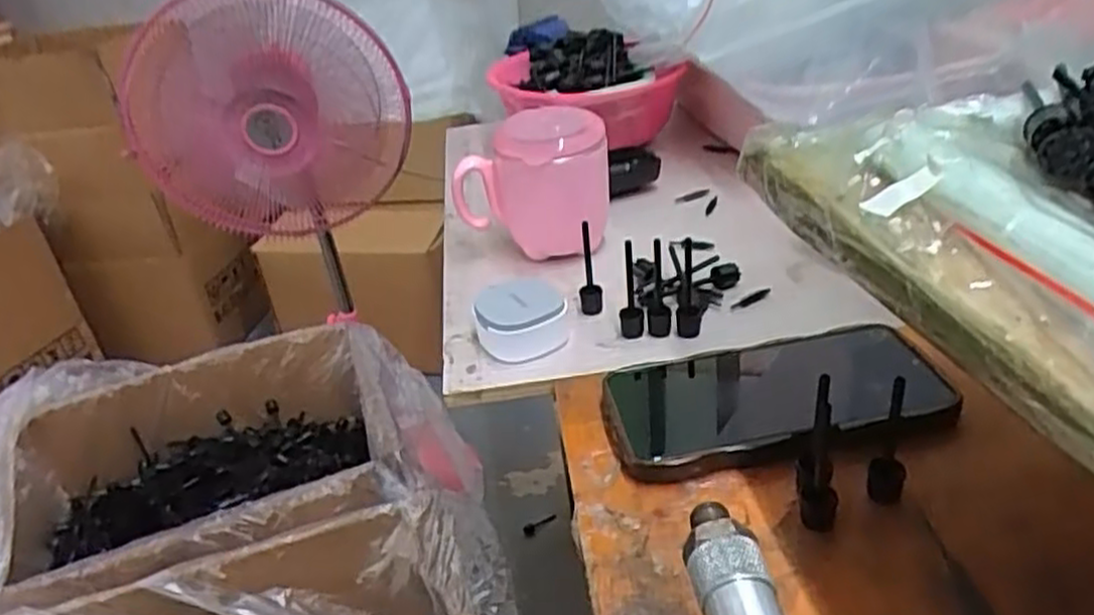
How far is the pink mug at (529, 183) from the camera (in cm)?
56.0
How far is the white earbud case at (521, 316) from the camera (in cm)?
48.5
